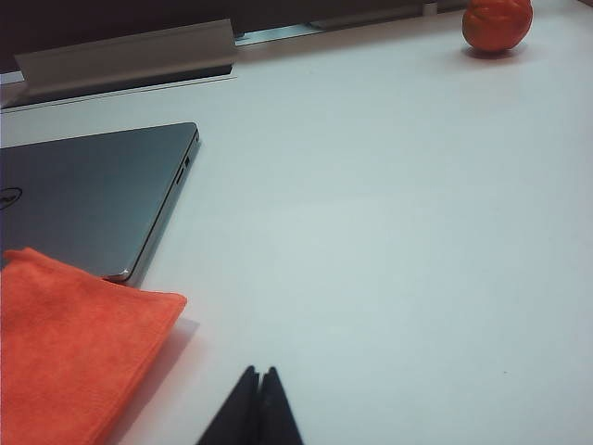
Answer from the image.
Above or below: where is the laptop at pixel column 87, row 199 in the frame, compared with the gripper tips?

Above.

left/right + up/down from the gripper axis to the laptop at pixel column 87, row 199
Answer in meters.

Left by 0.179 meters and down by 0.091 meters.

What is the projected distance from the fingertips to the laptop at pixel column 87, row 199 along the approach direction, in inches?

9.9 inches.

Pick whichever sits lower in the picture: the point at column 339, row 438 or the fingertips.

The point at column 339, row 438.

